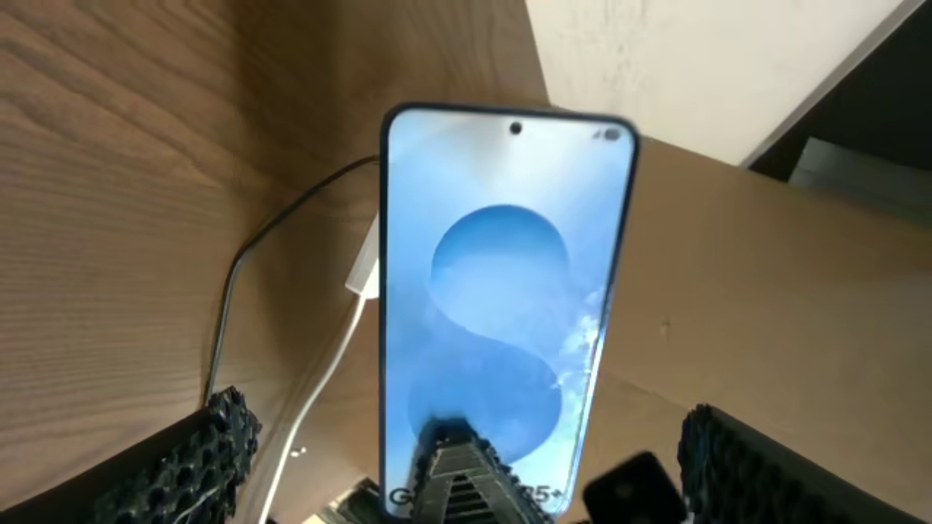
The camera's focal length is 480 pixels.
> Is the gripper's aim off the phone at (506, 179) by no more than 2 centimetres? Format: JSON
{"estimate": false}
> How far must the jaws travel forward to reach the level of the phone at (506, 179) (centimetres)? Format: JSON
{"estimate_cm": 6}
